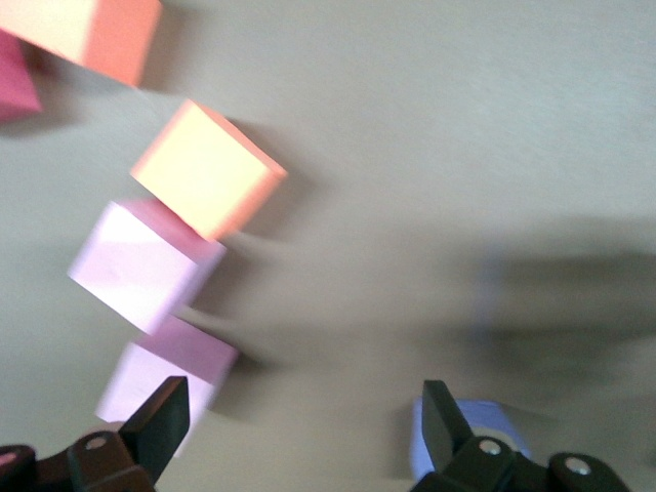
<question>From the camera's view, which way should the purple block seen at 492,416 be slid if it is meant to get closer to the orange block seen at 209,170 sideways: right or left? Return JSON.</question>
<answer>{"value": "left"}</answer>
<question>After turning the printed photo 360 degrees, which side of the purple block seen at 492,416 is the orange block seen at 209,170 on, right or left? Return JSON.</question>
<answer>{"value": "left"}</answer>
